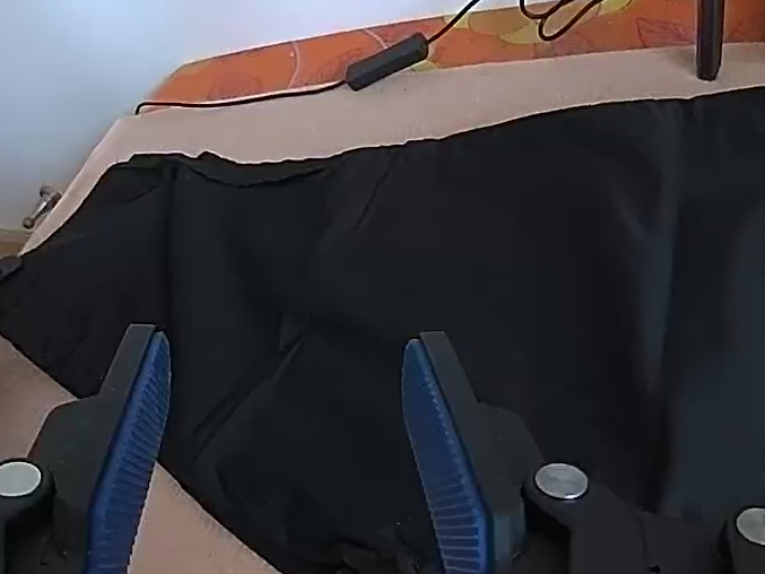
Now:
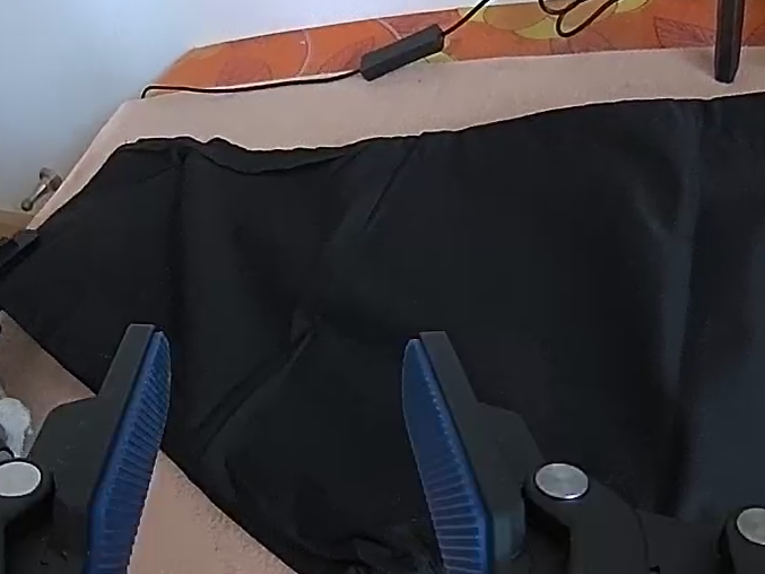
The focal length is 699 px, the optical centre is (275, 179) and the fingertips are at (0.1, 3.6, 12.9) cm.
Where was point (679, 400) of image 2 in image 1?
[661, 400]
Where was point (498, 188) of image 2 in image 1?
[482, 193]
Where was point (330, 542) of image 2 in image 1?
[318, 547]
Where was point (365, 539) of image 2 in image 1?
[351, 543]
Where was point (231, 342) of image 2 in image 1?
[221, 351]
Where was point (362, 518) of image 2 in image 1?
[350, 522]
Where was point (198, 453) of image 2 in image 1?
[190, 460]
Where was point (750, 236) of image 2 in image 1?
[732, 234]
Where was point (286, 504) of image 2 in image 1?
[276, 510]
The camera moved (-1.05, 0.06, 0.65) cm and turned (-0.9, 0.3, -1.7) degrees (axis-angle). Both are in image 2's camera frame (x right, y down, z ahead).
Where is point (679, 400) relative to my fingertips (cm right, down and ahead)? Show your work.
In image 1: (661, 400)
Lens distortion: too large to triangulate
Depth ≈ 23.2 cm
Right of the camera ≈ 15.9 cm
Down from the camera ≈ 8.7 cm
Offset = (right, down, depth) − fingertips = (15.9, 8.7, 23.2) − (0.1, 3.6, 12.9) = (15.8, 5.1, 10.3) cm
If I closed now, would that point be between the fingertips? no
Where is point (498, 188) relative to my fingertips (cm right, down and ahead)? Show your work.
In image 1: (482, 193)
Lens distortion: too large to triangulate
Depth ≈ 36.7 cm
Right of the camera ≈ 12.1 cm
Down from the camera ≈ 0.5 cm
Offset = (right, down, depth) − fingertips = (12.1, 0.5, 36.7) − (0.1, 3.6, 12.9) = (12.0, -3.1, 23.8) cm
If I closed now, would that point be between the fingertips? no
